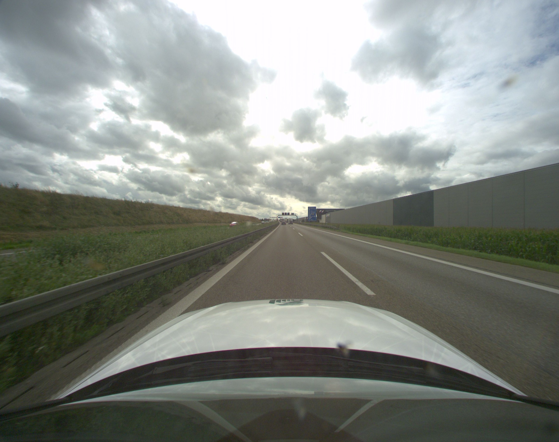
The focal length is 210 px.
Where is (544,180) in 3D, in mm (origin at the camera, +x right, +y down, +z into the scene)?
(57012, -8509, 45637)

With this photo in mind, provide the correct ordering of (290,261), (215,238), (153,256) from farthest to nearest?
(215,238), (290,261), (153,256)

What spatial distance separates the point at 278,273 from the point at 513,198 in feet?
242

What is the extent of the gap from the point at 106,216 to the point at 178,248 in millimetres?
31145

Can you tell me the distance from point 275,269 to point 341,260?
2.77 m

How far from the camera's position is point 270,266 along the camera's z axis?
715cm

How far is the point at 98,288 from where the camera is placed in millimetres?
3080

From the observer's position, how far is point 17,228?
58.5ft

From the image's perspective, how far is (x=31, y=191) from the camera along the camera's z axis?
23235mm

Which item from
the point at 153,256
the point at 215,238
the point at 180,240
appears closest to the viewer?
the point at 153,256

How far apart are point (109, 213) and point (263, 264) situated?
3276cm

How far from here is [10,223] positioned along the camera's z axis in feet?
58.6

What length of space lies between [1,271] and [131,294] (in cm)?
150

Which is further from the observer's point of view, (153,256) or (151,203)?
(151,203)

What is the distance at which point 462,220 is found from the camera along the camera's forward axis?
66779 mm

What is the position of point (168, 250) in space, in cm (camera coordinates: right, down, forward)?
(-286, 74, 521)

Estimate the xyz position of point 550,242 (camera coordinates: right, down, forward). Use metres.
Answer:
(14.58, 1.21, 11.41)

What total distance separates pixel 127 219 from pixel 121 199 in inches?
271

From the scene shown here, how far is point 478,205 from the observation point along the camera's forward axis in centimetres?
6108

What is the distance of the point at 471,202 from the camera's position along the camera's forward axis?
208 feet

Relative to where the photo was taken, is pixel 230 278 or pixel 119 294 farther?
pixel 230 278

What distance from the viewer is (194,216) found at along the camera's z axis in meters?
57.0

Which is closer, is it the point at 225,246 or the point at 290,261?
the point at 290,261
